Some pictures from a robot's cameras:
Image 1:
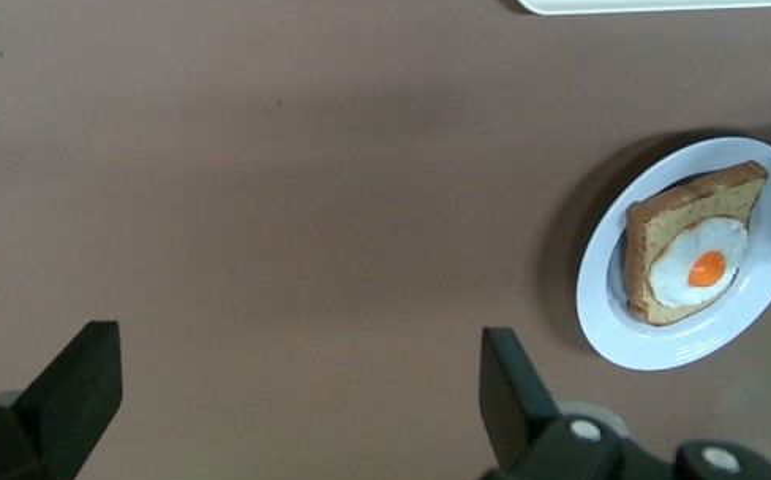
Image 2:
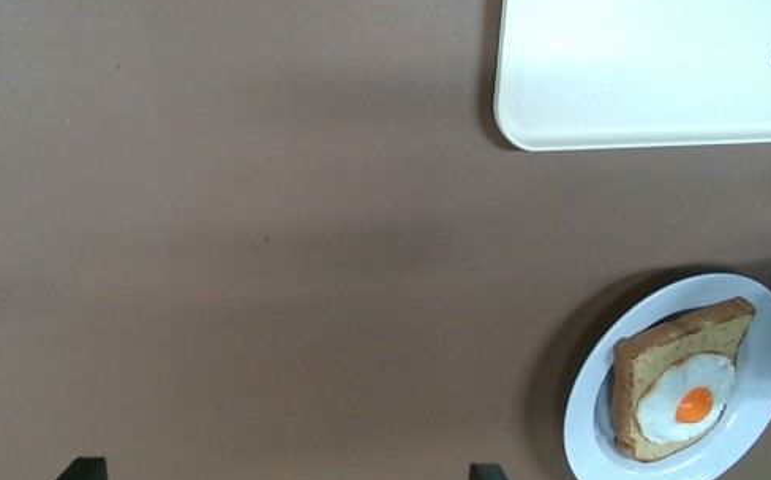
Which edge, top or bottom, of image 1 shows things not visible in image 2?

bottom

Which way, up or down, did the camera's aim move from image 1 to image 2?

up

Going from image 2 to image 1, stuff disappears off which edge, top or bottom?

top

